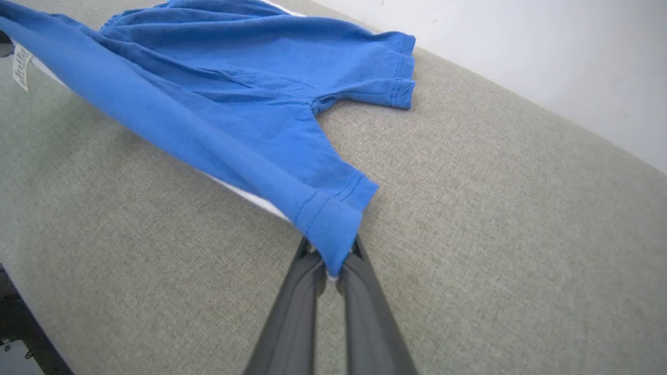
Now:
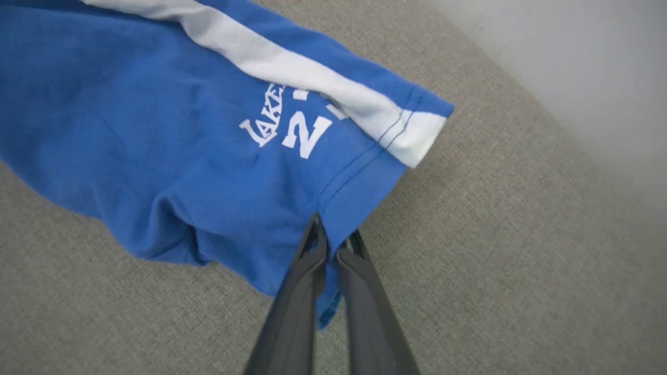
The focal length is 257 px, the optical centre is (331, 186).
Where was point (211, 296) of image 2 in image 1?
[329, 124]
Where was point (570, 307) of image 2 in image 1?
[533, 136]
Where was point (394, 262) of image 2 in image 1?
[424, 112]
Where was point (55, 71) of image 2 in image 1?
[236, 27]
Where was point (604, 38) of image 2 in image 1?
[500, 35]
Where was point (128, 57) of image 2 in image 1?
[271, 26]
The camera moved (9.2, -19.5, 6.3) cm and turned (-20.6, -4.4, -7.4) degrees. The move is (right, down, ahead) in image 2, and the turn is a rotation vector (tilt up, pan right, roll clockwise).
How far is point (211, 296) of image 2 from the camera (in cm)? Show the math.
In image 1: (329, 124)
Lens distortion: small
Corrected for the turn = (329, 124) rotated by (20.6, 4.4, 7.4) degrees = (367, 13)
Shift in y = 13 - 296 = -283 px
Pixels from centre = 13 - 186 = -173 px
Depth = (focal length · move down - pixels from centre · move ahead) / shift = (257 · (-19.5) - (-173) · 6.3) / (-283) = (-5011.5 - (-1089.9)) / (-283) = -3921.6 / (-283) = 13.9 cm
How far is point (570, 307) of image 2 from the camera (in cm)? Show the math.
In image 1: (533, 136)
Lens distortion: too large to triangulate
Depth by eye ≈ 16.2 cm
